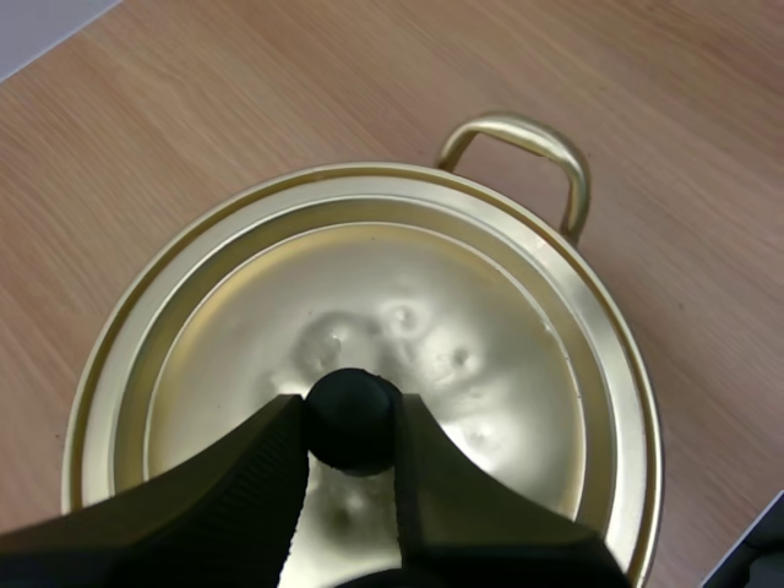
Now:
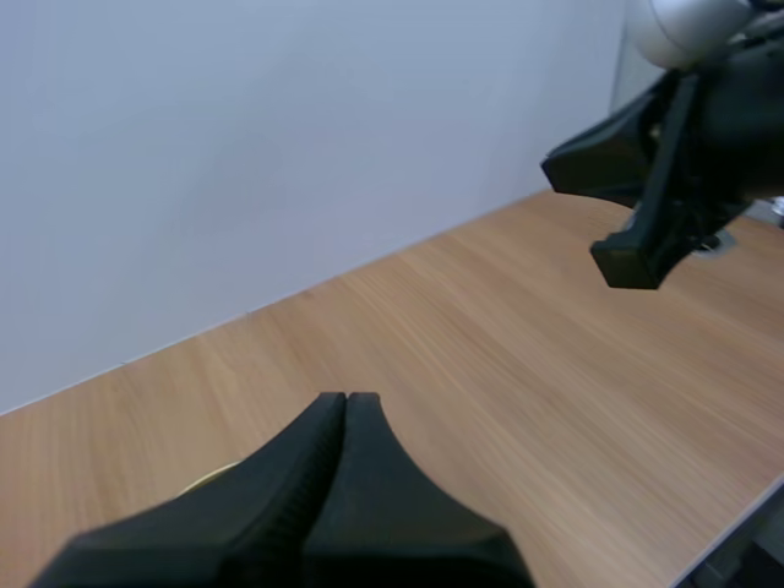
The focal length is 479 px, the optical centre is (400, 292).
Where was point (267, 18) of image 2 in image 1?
out of view
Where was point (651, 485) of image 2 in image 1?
out of view
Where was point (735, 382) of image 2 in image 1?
out of view
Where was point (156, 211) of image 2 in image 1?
out of view
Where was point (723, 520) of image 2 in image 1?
out of view
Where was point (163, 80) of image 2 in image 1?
out of view
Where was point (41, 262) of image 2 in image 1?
out of view
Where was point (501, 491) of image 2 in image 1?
[707, 308]
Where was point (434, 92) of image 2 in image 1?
out of view
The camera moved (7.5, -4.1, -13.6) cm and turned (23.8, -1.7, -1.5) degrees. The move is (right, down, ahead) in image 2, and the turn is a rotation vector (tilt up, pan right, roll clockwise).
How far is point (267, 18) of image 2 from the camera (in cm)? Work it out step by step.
Same point in image 1: out of view, so can't triangulate
Estimated depth ≈ 41.6 cm
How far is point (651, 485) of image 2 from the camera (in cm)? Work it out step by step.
Same point in image 1: out of view, so can't triangulate
Estimated depth ≈ 31.7 cm
